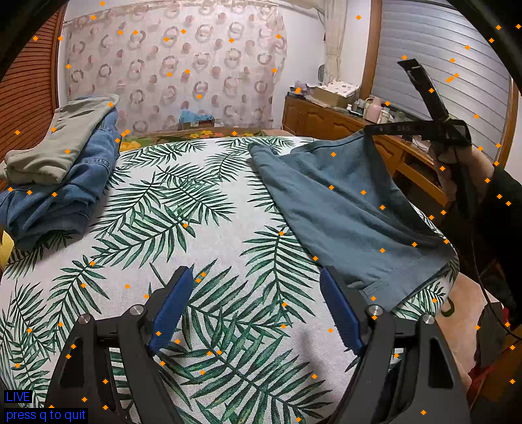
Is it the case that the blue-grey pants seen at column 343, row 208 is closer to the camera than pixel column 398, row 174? yes
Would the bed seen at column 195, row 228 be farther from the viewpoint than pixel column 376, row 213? no
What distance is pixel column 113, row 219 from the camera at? 18.6 centimetres
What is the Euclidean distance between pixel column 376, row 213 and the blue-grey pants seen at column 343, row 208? 5.1 centimetres
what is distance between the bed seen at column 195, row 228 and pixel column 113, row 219 10.1 centimetres
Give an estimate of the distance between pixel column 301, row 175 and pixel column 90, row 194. 26.4 centimetres
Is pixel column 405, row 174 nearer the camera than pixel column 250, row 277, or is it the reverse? pixel column 250, row 277
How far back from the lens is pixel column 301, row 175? 27.3 centimetres
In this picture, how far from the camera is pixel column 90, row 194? 15.8 centimetres
